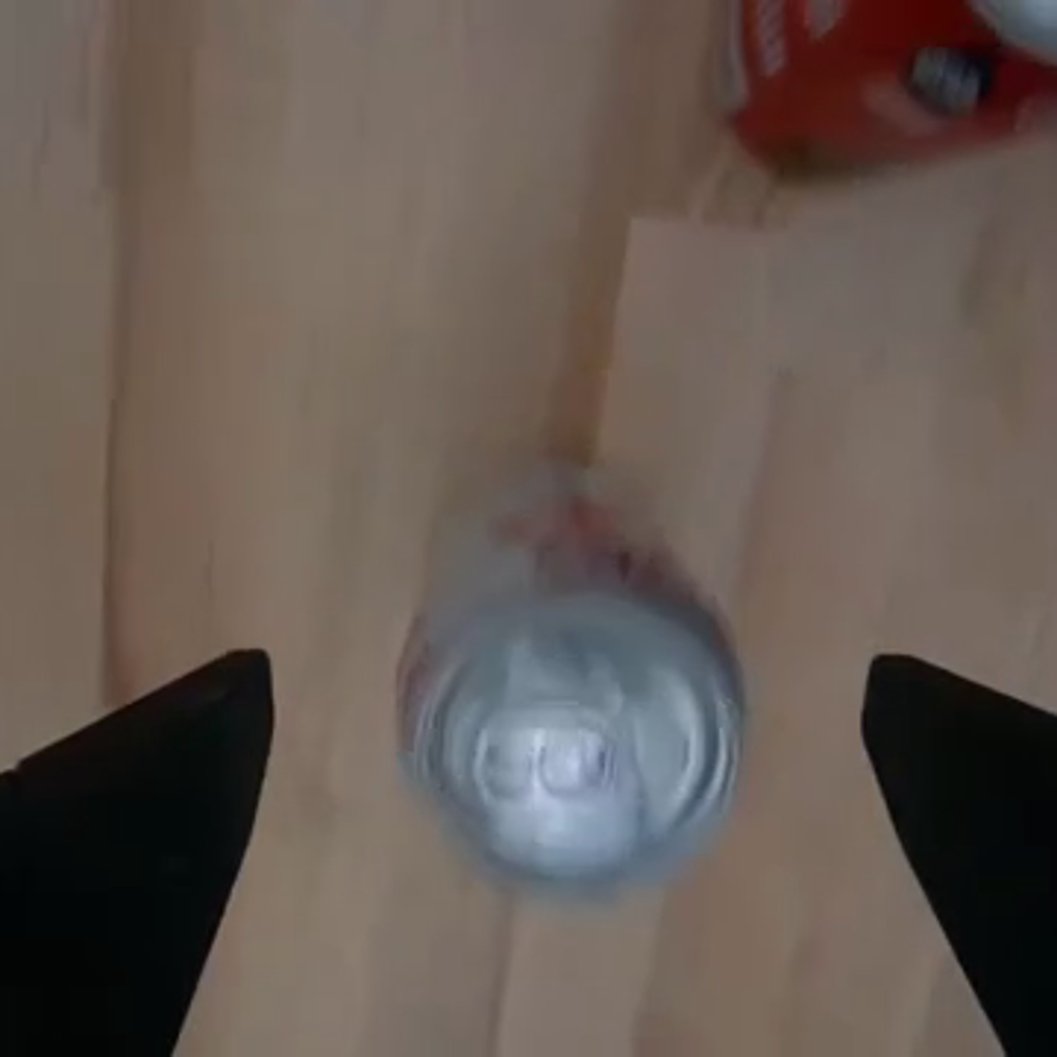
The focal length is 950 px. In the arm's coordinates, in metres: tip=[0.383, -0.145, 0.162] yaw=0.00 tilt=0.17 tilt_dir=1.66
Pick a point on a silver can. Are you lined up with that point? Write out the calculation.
Silver can: at (568, 732)
Spot straight below the gripper: (559, 604)
Offset right in the image: about 0.002 m
Offset up in the image: about -0.021 m
Image right, in the arm's axes = (cos(yaw), sin(yaw)) = (cos(0.00), sin(0.00)) = (1.000, 0.000)
Image up, in the arm's axes = (-sin(yaw), cos(yaw)) = (0.000, 1.000)
Move = offset right * image right + offset up * image up = 0.002 * (1.000, 0.000) + (-0.021) * (0.000, 1.000) = (0.002, -0.021) m
Target = tip + move = (0.383, -0.145) + (0.002, -0.021) = (0.385, -0.166) m
Distance to move = sqrt(0.002^2 + (-0.021)^2) = 0.021 m
Lined up (within 0.02 m)? 0.021 >= 0.02, so no
